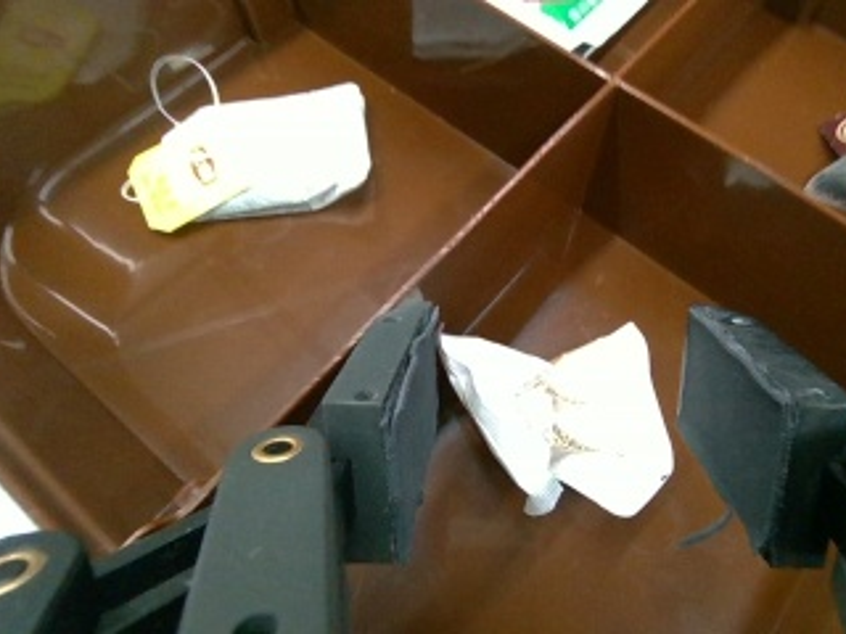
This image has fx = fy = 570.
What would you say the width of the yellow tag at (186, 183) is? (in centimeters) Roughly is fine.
2 centimeters.

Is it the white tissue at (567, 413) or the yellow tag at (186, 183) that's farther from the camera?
The yellow tag.

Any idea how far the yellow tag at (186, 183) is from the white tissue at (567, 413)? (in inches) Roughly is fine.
5 inches.

